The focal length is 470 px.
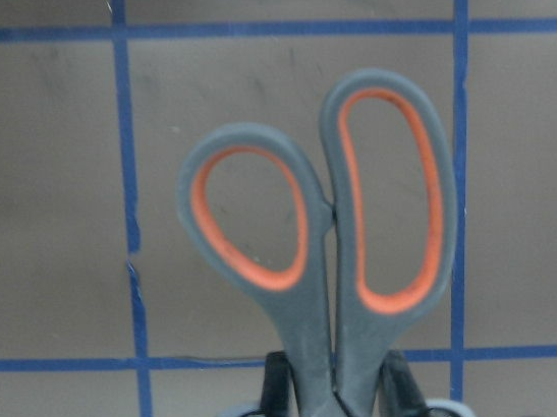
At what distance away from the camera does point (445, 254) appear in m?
0.282

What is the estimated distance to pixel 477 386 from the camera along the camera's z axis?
354mm

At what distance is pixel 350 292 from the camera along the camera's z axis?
0.457ft

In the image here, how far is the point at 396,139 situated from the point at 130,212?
199 mm

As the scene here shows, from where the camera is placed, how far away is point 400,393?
127 millimetres

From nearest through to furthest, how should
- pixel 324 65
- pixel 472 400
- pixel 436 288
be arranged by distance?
1. pixel 436 288
2. pixel 324 65
3. pixel 472 400

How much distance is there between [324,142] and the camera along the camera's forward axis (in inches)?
5.56

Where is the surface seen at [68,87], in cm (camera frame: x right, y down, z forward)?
(-14.8, -8.5, 34.1)

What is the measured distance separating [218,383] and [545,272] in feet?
0.851

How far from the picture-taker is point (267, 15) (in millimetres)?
330

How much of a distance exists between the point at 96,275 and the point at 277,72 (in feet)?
0.652

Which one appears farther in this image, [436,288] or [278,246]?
[278,246]

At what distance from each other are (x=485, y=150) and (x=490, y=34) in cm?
8.1

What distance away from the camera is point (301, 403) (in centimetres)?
14.8

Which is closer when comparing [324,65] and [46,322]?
[324,65]

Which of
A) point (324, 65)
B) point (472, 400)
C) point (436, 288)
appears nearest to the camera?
point (436, 288)

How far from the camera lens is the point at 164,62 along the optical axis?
13.25 inches

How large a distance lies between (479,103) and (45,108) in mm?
308

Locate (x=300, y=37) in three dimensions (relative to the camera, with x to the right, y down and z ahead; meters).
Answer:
(0.016, -0.120, 0.331)

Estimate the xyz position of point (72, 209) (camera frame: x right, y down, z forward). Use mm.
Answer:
(-149, 0, 350)

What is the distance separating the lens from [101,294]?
1.170 ft

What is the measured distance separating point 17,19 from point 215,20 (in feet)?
0.452
